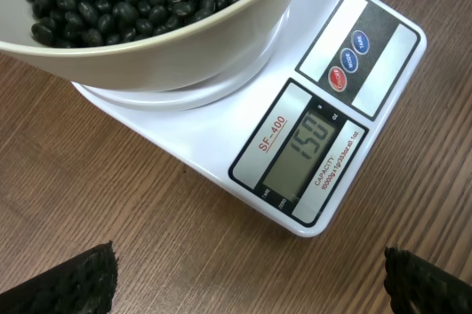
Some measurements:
Prompt: Want the red button at 337,76 closer to the image centre? Push it from which side, left or right?
A: left B: right
Response: B

Prompt: Would a small pan to the right move the bowl at 164,62 closer to the edge of the picture?
A: yes B: no
Response: A

